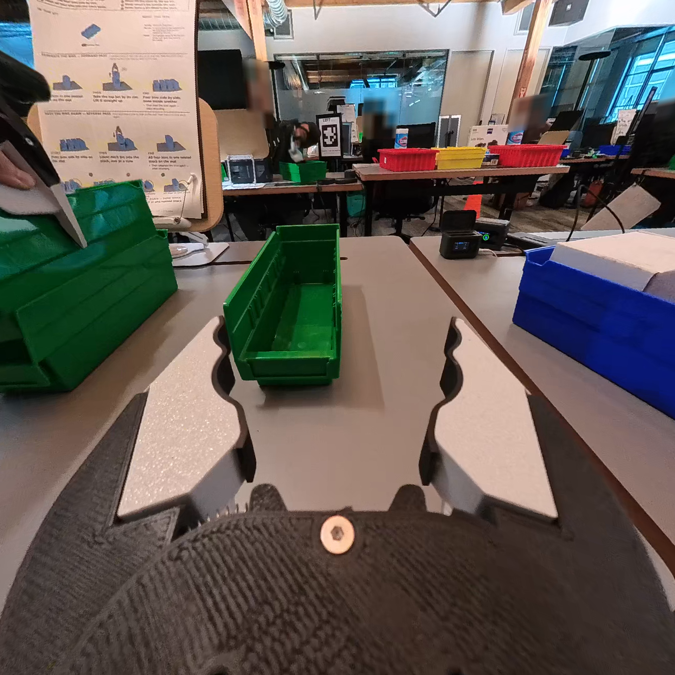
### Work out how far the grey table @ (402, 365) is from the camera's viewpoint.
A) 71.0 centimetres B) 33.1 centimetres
B)

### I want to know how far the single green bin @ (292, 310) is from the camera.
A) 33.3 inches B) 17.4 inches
B)

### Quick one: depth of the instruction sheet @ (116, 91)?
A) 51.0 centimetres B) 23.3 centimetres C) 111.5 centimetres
A)

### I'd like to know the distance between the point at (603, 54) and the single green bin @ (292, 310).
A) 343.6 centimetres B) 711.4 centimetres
B)

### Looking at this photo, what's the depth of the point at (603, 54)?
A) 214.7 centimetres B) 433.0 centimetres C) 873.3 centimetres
B)

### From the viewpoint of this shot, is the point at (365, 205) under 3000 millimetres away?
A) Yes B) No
A)

